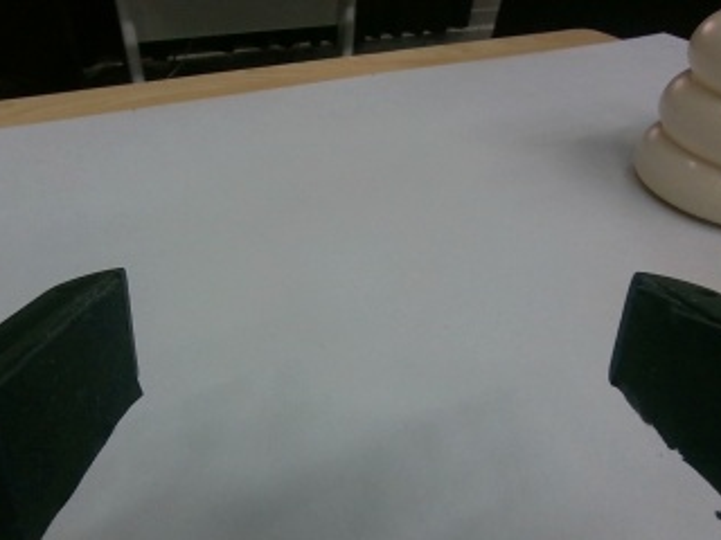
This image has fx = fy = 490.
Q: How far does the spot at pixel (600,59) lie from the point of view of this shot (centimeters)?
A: Roughly 50.8 cm.
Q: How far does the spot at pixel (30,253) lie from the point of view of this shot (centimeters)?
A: I'd estimate 22.1 cm.
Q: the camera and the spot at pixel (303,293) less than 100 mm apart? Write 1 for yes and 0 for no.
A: 0
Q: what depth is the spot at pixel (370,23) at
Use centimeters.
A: Somewhere near 228.9 cm.
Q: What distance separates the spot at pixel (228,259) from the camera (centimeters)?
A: Looks like 23.2 cm.
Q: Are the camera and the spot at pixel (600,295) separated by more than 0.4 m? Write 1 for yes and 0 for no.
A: 0
